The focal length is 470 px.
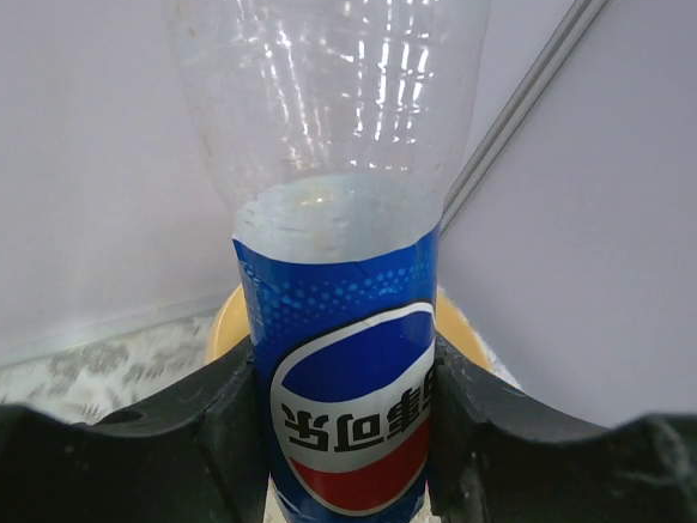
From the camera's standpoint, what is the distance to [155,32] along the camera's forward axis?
34.3 centimetres

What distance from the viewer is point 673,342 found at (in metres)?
0.603

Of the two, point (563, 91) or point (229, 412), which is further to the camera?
point (563, 91)

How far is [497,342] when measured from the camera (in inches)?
31.93

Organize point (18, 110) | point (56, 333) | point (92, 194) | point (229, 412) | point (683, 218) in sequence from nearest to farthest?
point (229, 412), point (18, 110), point (92, 194), point (56, 333), point (683, 218)

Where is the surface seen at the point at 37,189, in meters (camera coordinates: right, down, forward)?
(-0.256, -0.059, 0.385)

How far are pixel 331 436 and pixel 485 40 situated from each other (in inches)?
22.52

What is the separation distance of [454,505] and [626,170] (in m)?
0.645

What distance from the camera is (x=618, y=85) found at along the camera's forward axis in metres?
0.595

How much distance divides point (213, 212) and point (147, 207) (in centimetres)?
7.6

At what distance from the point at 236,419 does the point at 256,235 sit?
0.036 metres

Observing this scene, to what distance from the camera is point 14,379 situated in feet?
1.591

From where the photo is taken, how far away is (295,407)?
0.100 meters

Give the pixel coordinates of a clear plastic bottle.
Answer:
(343,389)

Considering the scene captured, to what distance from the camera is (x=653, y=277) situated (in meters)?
0.607

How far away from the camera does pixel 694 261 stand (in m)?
0.568

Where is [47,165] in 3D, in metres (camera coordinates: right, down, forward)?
(-0.241, -0.077, 0.374)

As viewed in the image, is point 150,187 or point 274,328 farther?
point 150,187
